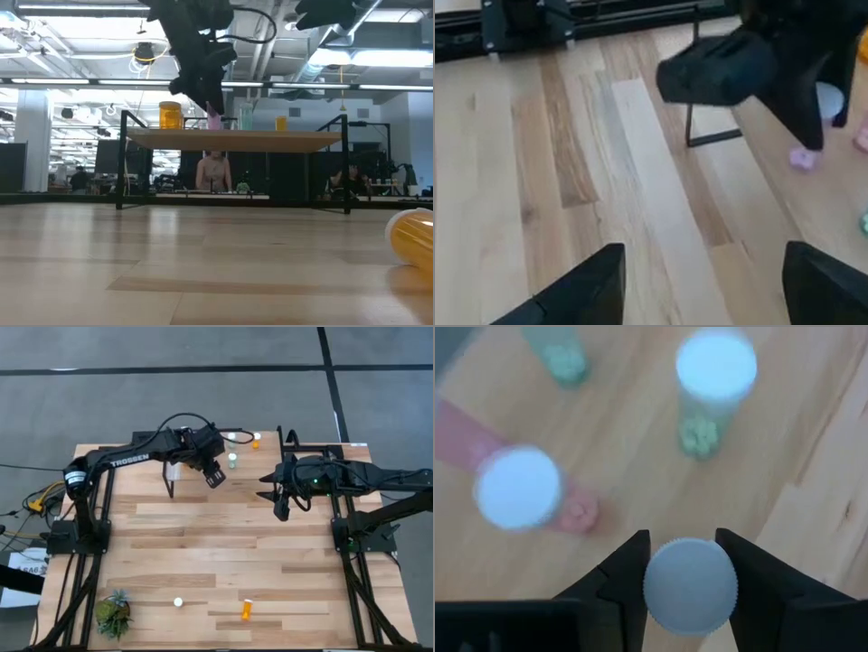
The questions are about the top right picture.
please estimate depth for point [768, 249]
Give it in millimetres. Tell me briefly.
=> Roughly 438 millimeters.
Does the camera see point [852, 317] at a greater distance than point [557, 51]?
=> no
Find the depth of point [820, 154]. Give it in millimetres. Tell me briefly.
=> I'd estimate 325 millimeters.
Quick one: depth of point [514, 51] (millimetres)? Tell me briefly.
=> 628 millimeters or so.
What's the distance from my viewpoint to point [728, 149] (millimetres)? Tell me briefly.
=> Approximately 523 millimeters.
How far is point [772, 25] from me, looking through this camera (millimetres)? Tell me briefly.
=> Somewhere near 230 millimeters.
